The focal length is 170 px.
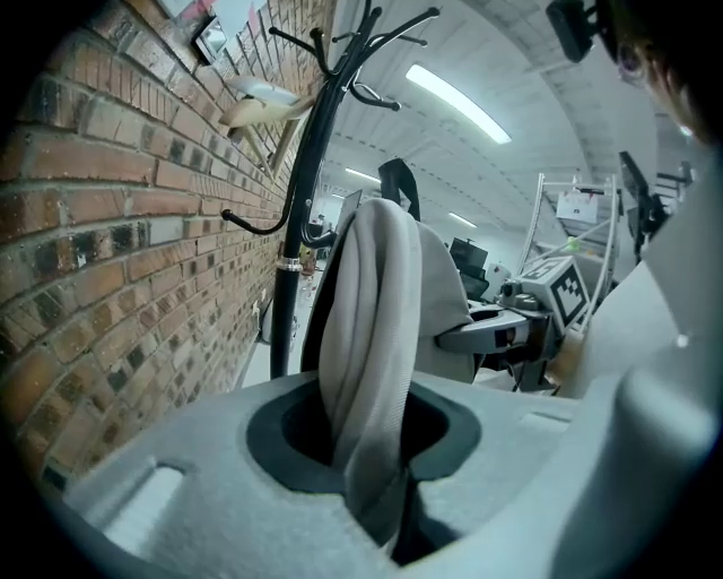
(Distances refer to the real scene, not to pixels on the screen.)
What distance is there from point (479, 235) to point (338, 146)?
4371 mm

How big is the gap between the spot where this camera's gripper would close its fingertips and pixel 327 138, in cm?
36.5

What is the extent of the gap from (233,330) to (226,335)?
0.293 ft

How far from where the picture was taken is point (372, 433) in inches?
2.72

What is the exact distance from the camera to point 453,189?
367.1cm

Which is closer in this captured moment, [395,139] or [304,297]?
[304,297]

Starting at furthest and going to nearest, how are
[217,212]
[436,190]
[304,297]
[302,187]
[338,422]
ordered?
[436,190]
[304,297]
[217,212]
[302,187]
[338,422]

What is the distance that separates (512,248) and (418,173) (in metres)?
3.366

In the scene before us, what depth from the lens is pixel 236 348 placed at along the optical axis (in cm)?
84.6

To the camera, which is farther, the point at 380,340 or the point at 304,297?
the point at 304,297

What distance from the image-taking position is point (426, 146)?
2397 millimetres

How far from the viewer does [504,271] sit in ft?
12.829

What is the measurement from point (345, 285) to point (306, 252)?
1786 mm

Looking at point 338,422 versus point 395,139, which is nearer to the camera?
point 338,422

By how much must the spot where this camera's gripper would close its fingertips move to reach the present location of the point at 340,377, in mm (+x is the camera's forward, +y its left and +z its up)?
(-29, 19, 7)

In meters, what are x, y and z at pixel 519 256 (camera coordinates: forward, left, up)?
(3.736, -4.406, 0.875)

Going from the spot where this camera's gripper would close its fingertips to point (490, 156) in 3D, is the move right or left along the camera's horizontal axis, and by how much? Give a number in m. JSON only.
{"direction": "right", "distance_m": 2.042}

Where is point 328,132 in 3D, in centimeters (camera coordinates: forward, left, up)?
(24.8, 6.2, 28.6)

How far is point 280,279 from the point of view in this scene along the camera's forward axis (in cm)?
31.7

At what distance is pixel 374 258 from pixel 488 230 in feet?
18.791

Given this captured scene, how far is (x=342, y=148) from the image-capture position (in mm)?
3241

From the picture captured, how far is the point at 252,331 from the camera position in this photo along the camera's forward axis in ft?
3.800

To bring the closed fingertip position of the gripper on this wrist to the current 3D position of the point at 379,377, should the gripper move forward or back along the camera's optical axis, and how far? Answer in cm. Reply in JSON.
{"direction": "back", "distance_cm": 3.7}

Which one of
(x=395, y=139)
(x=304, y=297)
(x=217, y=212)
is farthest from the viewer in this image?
(x=395, y=139)

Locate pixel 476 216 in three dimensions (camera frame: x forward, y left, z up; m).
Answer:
(3.953, -3.124, 1.935)

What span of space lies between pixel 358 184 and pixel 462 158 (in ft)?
8.420

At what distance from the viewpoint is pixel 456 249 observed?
3.573 meters
